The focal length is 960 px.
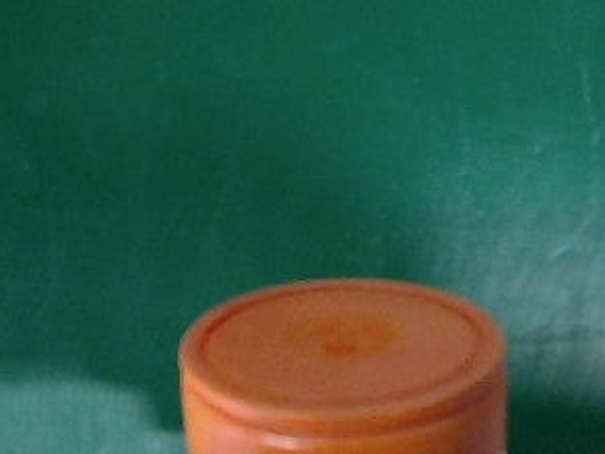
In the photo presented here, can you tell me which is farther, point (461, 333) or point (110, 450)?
point (110, 450)

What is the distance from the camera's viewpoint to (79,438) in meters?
0.187

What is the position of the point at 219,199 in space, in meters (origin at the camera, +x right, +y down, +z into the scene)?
(-0.016, -0.005, 0.180)

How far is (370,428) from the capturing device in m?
0.122

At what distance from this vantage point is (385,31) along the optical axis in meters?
0.176

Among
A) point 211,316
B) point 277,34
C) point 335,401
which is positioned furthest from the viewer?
point 277,34

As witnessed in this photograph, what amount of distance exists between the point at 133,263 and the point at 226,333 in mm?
44

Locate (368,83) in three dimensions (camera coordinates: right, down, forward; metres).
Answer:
(0.012, -0.027, 0.178)

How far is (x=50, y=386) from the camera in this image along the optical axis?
0.184 m

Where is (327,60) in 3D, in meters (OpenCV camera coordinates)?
(0.005, -0.031, 0.176)

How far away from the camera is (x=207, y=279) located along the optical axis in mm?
182

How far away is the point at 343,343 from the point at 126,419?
0.066 m

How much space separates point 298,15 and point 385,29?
0.053ft

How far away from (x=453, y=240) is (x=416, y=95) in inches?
1.13

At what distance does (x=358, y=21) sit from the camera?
0.175m

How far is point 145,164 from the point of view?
6.99 inches

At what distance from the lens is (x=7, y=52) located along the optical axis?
0.172 m

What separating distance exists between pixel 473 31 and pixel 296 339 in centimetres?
7.2

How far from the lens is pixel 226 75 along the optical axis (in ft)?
0.576

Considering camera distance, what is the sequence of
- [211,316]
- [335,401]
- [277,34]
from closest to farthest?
1. [335,401]
2. [211,316]
3. [277,34]

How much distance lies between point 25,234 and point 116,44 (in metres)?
0.039

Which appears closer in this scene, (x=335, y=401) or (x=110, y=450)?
(x=335, y=401)
